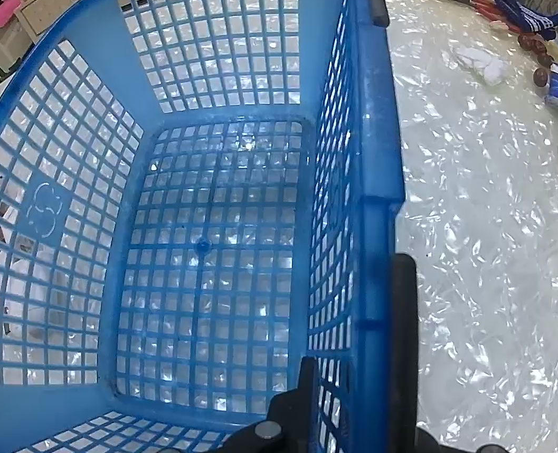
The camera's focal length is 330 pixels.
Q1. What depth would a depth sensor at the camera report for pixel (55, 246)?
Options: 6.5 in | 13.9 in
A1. 6.5 in

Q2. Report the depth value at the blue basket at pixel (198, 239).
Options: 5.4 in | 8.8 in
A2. 8.8 in

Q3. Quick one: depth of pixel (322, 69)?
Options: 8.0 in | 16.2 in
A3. 8.0 in

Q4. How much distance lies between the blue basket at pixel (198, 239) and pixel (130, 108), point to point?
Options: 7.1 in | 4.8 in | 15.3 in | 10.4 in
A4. 4.8 in

